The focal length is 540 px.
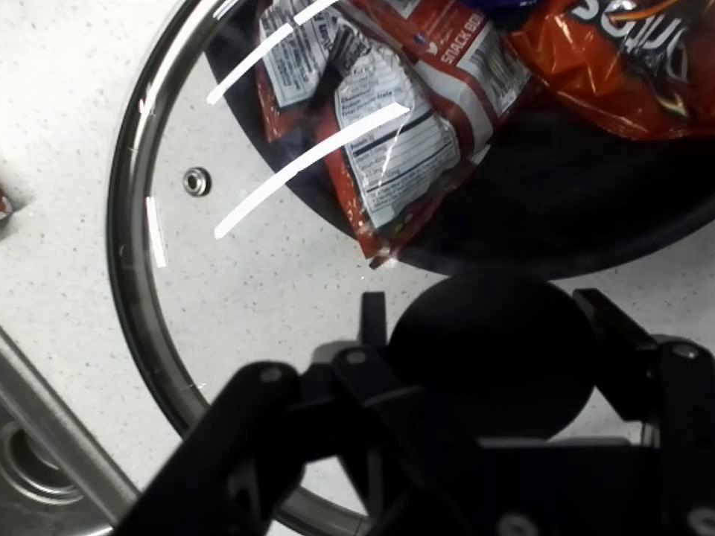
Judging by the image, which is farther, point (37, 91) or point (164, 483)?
point (37, 91)

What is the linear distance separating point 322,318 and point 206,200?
0.335ft

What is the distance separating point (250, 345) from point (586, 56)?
0.262 metres

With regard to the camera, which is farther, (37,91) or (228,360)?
(228,360)

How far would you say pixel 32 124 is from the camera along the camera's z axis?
327 millimetres

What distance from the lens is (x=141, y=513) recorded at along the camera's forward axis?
8.1 cm

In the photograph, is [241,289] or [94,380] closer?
[241,289]

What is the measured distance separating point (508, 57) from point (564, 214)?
0.282 ft

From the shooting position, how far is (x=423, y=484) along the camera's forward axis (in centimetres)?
7.9

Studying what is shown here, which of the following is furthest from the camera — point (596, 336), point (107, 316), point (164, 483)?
point (107, 316)

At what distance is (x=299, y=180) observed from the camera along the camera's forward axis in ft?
0.842

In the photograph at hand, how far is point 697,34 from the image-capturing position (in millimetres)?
218

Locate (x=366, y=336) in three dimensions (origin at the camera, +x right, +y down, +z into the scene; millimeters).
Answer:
(2, 18, 140)

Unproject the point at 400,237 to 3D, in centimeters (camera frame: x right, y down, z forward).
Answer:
(2.0, -1.4, 25.3)

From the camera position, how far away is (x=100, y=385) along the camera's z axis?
0.398 m

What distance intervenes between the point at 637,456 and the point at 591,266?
0.591ft

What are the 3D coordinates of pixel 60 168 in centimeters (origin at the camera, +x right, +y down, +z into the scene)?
(-17.8, -6.0, 33.5)

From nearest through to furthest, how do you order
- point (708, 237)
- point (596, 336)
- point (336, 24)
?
point (596, 336) < point (336, 24) < point (708, 237)

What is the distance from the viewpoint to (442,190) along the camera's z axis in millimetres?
253

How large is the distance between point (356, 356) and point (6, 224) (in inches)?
12.80

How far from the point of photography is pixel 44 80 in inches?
12.41

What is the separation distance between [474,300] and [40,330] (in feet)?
1.137

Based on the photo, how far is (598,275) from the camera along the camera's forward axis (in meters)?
0.317
